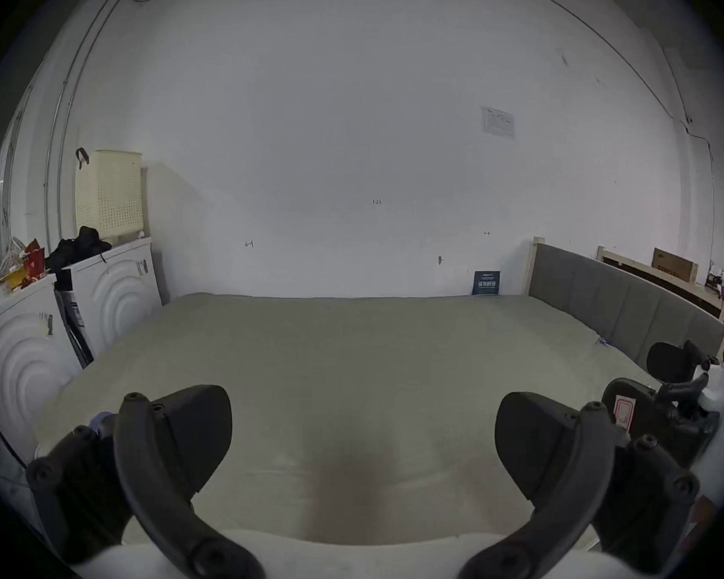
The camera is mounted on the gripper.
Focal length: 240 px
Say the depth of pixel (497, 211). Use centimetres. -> About 109.7 cm.
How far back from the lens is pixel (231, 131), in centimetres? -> The camera is 90.1 cm from pixel (231, 131).
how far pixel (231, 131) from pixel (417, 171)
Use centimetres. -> ~96.1 cm
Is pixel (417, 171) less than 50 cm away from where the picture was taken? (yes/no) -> no
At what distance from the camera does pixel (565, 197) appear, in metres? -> Roughly 1.061 m from the viewpoint.
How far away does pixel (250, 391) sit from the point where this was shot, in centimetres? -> The depth is 52.8 cm.
